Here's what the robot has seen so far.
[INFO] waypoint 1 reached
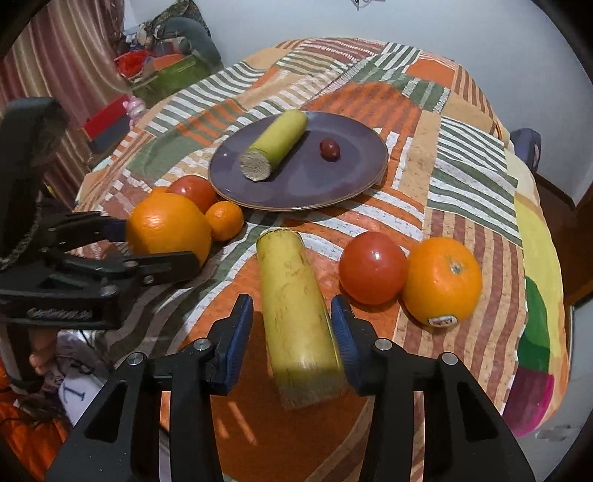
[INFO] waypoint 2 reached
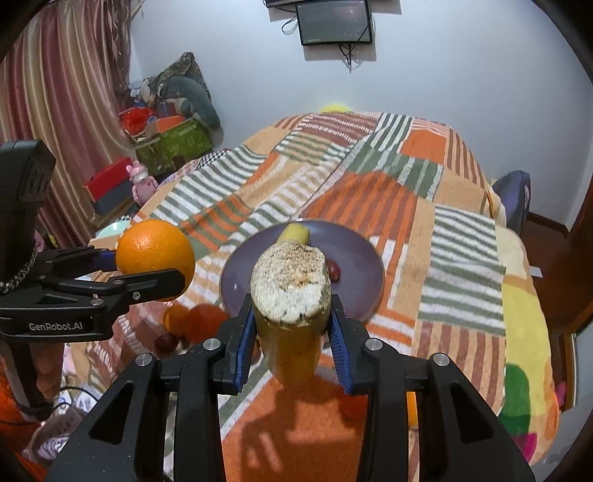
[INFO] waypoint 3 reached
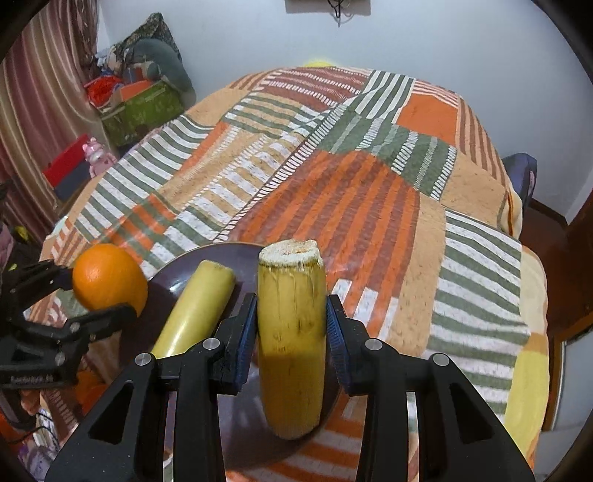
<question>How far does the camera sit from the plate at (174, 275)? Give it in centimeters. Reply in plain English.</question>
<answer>The range from the camera to the plate at (174, 275) is 19.6 cm.</answer>
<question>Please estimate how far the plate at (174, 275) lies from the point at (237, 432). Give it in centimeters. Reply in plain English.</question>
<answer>The segment joining the plate at (174, 275) and the point at (237, 432) has a length of 14.8 cm.</answer>
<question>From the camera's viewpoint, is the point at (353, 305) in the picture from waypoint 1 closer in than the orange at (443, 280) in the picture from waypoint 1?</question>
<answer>no</answer>
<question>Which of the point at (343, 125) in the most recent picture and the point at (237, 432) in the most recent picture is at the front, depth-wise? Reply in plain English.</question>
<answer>Measured from the camera, the closer of the point at (343, 125) in the most recent picture and the point at (237, 432) in the most recent picture is the point at (237, 432) in the most recent picture.</answer>
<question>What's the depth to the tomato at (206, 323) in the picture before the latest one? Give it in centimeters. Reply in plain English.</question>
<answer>Seen from the camera, the tomato at (206, 323) in the picture before the latest one lies at a depth of 19.7 cm.</answer>
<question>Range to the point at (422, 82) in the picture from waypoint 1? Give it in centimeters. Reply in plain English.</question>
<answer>The depth at the point at (422, 82) in the picture from waypoint 1 is 31.8 cm.</answer>
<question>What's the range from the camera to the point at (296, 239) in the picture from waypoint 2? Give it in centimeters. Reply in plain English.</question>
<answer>Seen from the camera, the point at (296, 239) in the picture from waypoint 2 lies at a depth of 28.2 cm.</answer>
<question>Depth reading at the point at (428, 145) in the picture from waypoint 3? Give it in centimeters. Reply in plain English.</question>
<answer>Measured from the camera, the point at (428, 145) in the picture from waypoint 3 is 27.0 cm away.</answer>
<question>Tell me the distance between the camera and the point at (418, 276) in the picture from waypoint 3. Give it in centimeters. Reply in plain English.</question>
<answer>Looking through the camera, the point at (418, 276) in the picture from waypoint 3 is about 17.9 cm away.</answer>
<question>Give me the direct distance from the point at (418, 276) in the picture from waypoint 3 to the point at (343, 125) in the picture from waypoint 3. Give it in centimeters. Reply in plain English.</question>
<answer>The point at (418, 276) in the picture from waypoint 3 and the point at (343, 125) in the picture from waypoint 3 are 26.3 cm apart.</answer>
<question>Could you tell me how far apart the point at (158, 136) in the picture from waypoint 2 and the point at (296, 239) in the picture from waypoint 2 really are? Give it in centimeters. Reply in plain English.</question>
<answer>The actual distance between the point at (158, 136) in the picture from waypoint 2 and the point at (296, 239) in the picture from waypoint 2 is close to 143.6 cm.</answer>
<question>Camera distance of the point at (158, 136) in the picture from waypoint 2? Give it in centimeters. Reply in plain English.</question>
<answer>Relative to the camera, the point at (158, 136) in the picture from waypoint 2 sits at a depth of 118.9 cm.</answer>
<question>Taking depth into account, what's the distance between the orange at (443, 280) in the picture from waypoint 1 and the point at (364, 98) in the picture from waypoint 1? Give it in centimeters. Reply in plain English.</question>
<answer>The real-world distance between the orange at (443, 280) in the picture from waypoint 1 and the point at (364, 98) in the picture from waypoint 1 is approximately 34.2 cm.</answer>
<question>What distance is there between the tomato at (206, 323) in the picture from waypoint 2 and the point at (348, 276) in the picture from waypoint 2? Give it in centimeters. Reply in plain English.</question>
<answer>The distance separating the tomato at (206, 323) in the picture from waypoint 2 and the point at (348, 276) in the picture from waypoint 2 is roughly 16.4 cm.</answer>
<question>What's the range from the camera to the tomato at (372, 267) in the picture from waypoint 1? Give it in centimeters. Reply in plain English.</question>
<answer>Looking through the camera, the tomato at (372, 267) in the picture from waypoint 1 is about 12.4 cm away.</answer>
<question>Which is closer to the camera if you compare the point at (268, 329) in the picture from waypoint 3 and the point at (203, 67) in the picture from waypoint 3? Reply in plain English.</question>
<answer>Of the point at (268, 329) in the picture from waypoint 3 and the point at (203, 67) in the picture from waypoint 3, the shallower in depth is the point at (268, 329) in the picture from waypoint 3.</answer>
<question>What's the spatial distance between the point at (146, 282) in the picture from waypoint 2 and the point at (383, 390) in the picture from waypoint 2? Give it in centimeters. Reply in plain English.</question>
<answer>Measured point to point, the point at (146, 282) in the picture from waypoint 2 and the point at (383, 390) in the picture from waypoint 2 are 13.1 cm apart.</answer>
